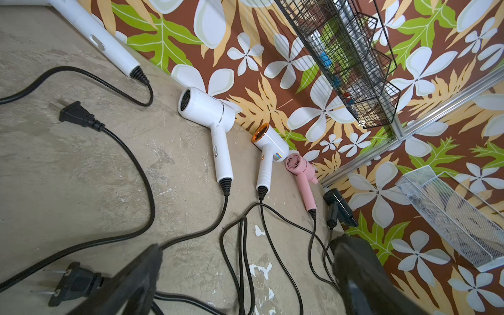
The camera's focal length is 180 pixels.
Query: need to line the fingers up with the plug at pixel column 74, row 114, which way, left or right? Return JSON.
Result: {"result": "left"}
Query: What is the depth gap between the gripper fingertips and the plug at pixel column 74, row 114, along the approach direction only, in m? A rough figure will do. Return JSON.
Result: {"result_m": 0.15}
